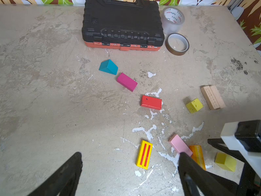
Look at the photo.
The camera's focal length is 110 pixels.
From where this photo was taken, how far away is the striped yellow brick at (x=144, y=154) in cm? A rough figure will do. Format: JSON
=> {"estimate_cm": 28}
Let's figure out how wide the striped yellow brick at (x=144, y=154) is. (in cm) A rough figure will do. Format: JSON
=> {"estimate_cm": 3}
